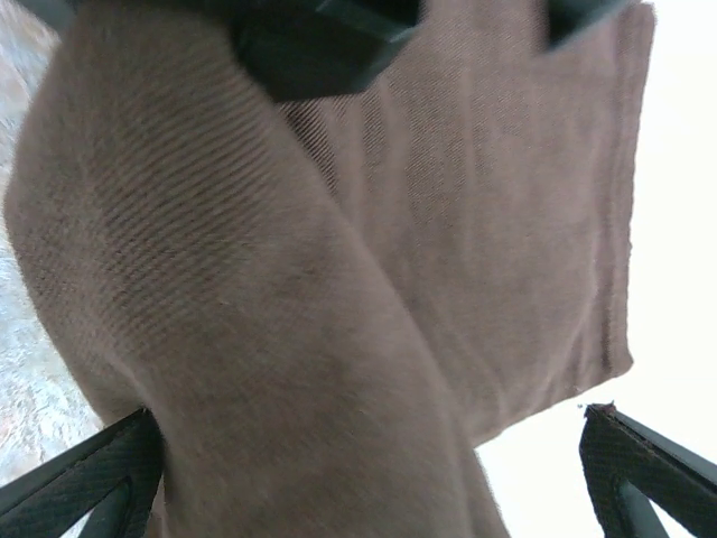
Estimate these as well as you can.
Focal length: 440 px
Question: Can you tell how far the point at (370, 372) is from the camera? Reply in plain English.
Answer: The point at (370, 372) lies at roughly 8cm from the camera.

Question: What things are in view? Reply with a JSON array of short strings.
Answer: ["brown cloth", "black gripper parts", "white surface", "mottled grey surface"]

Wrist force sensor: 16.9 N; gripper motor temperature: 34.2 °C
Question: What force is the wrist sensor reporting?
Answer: The wrist force sensor is reporting 16.9 N.

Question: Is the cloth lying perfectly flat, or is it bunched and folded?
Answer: Bunched and folded

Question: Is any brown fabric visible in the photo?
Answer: Yes, there is.

